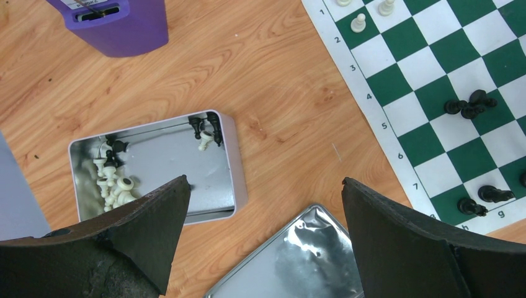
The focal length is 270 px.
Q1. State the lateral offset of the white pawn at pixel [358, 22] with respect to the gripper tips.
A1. Looks like 0.099 metres right.

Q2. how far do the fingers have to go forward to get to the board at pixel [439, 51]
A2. 0.184 metres ahead.

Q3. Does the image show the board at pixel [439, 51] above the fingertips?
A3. Yes.

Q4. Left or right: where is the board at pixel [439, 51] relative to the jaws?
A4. That's right.

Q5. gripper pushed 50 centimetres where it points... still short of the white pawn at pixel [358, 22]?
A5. no

